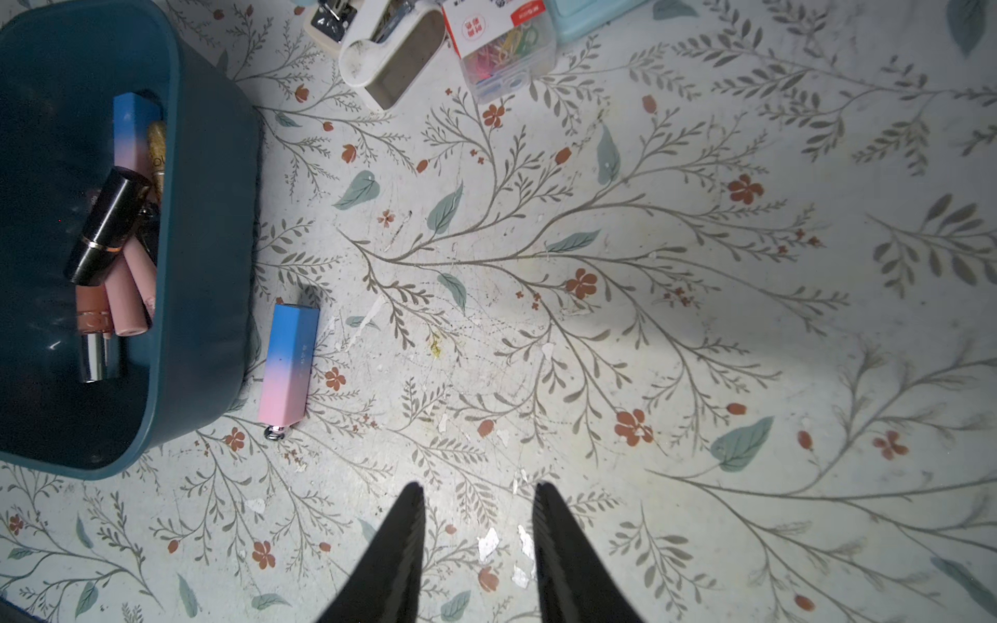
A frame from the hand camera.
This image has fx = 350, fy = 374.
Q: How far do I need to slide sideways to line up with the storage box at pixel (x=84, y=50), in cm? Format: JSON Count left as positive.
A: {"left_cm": 22.9}
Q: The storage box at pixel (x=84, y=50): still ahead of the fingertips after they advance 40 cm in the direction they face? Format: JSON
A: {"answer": false}
